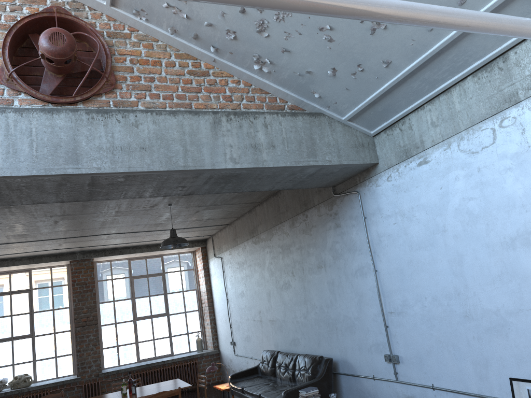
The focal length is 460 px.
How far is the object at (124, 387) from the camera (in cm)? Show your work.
Edge pixels: (123, 379), (124, 397)
Real span ≈ 28.3 cm
Span in the image = √((124 - 123)² + (397 - 379)²) = 18 px
Depth = focal length · real span / span in the image = 460 · 28.3 / 18 = 723.2 cm
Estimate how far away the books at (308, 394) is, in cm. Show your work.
Edge pixels: (299, 394), (319, 394)
Real span ≈ 26.3 cm
Span in the image = 319 - 299 = 20 px
Depth = focal length · real span / span in the image = 460 · 26.3 / 20 = 604.9 cm
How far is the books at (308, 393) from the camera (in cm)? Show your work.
Edge pixels: (299, 393), (318, 391)
Real span ≈ 26.0 cm
Span in the image = √((318 - 299)² + (393 - 391)²) = 19 px
Depth = focal length · real span / span in the image = 460 · 26.0 / 19 = 629.5 cm
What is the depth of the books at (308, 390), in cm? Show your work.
Edge pixels: (298, 391), (318, 389)
Real span ≈ 25.9 cm
Span in the image = √((318 - 298)² + (391 - 389)²) = 20 px
Depth = focal length · real span / span in the image = 460 · 25.9 / 20 = 595.7 cm
